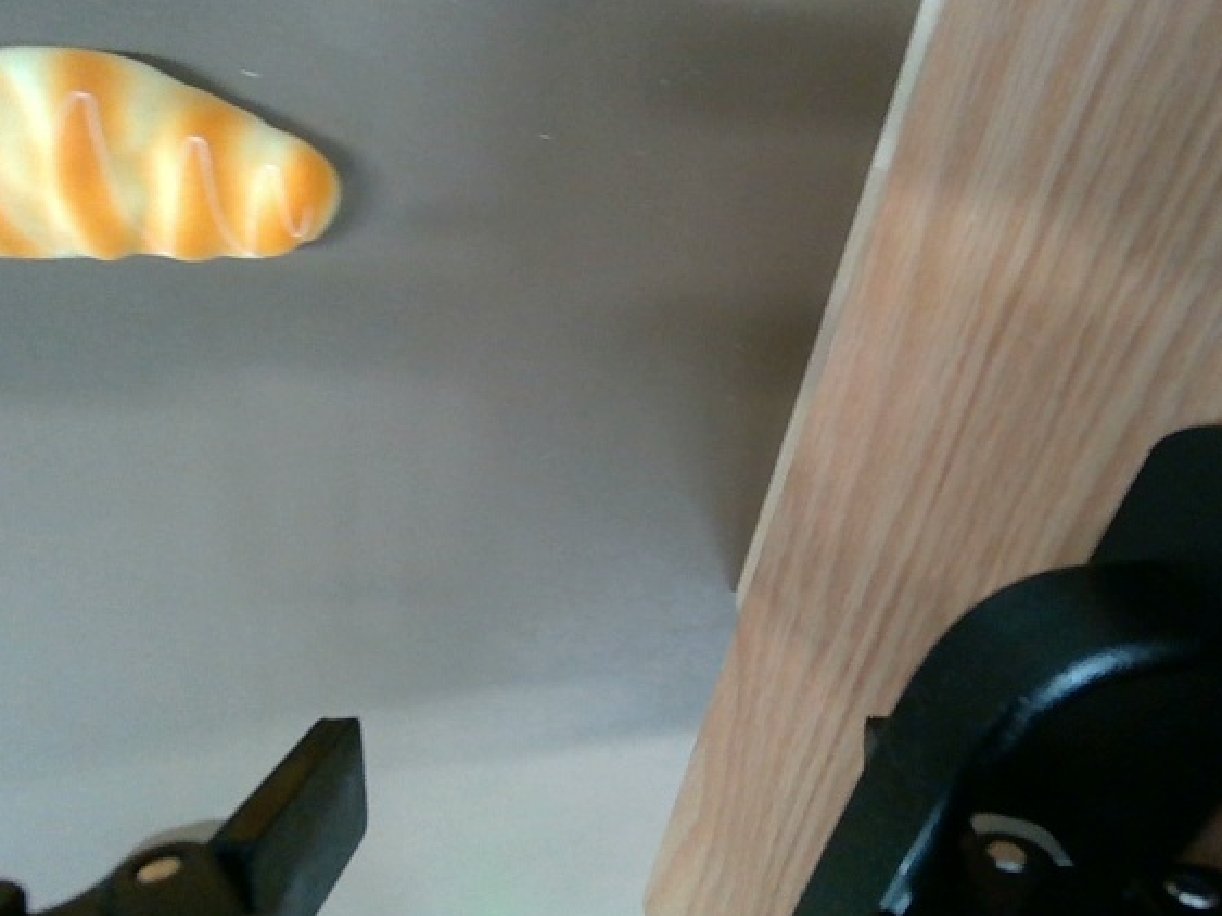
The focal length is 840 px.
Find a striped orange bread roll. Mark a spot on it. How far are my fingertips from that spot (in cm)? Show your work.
Where the fingertips would meet: pixel (606, 688), depth ≈ 16.3 cm
Striped orange bread roll: pixel (144, 155), depth ≈ 24.5 cm
Forward = object depth - fingertip depth = 24.5 - 16.3 = 8.2 cm
Right of the fingertips ≈ -14.1 cm
Down from the fingertips ≈ -13.0 cm
Total distance = sqrt(forward^2 + right^2 + down^2) = sqrt(8.2^2 + (-14.1)^2 + (-13.0)^2) = 20.9 cm
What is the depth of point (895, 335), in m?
0.170
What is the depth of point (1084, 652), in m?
0.100
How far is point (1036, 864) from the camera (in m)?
0.100
